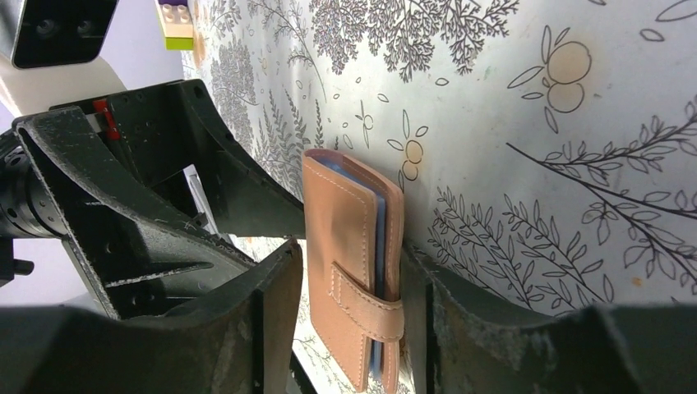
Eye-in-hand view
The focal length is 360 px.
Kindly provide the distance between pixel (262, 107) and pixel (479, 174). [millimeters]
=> 202 mm
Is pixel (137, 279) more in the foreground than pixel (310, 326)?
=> yes
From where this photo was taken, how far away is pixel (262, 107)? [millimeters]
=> 271 mm
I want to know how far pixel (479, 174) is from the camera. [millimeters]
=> 113 mm
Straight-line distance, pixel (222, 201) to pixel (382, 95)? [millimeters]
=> 130 mm
